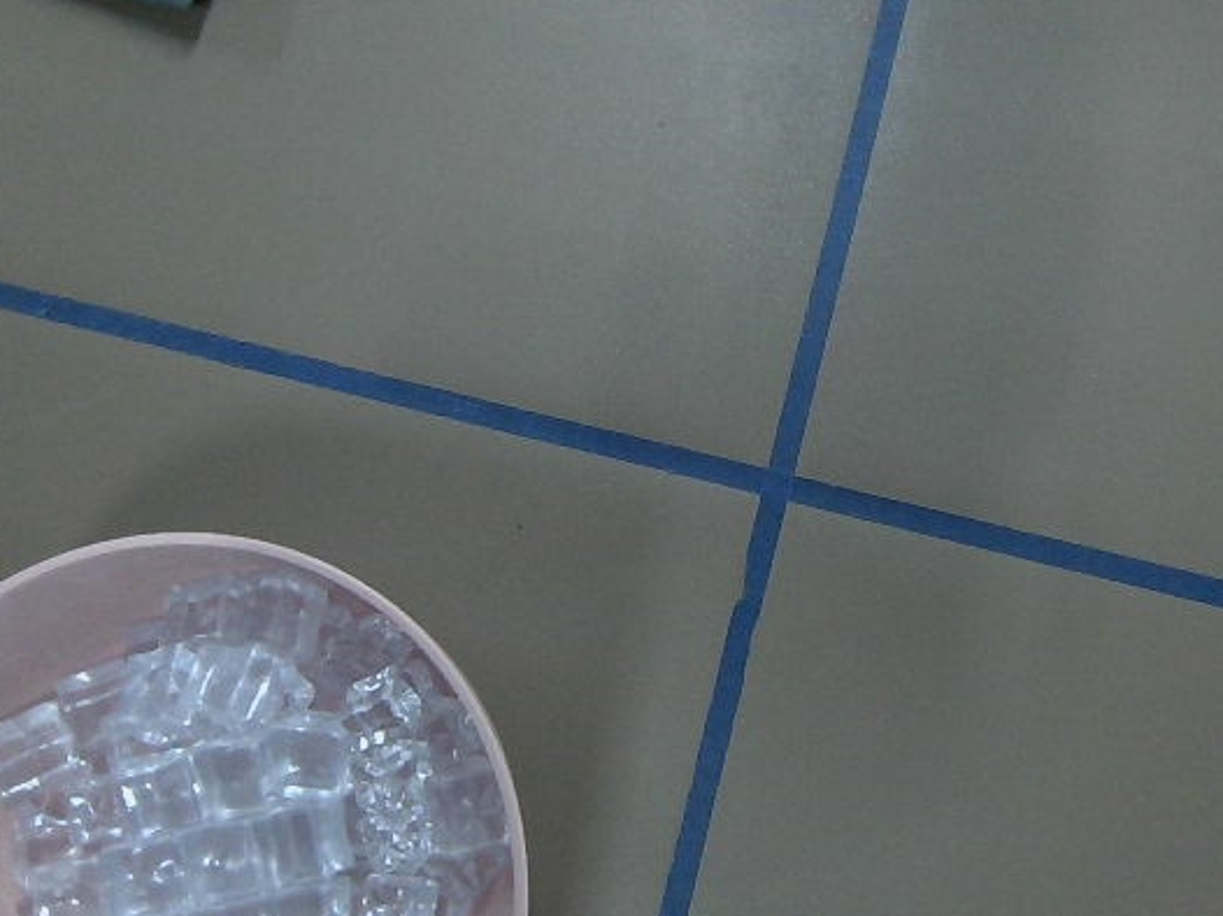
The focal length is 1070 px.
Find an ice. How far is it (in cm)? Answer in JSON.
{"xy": [26, 745], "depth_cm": 34.4}
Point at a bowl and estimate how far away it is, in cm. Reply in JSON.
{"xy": [63, 617], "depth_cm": 33.1}
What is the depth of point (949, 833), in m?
0.39
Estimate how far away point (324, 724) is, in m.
0.33
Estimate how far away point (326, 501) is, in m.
0.40
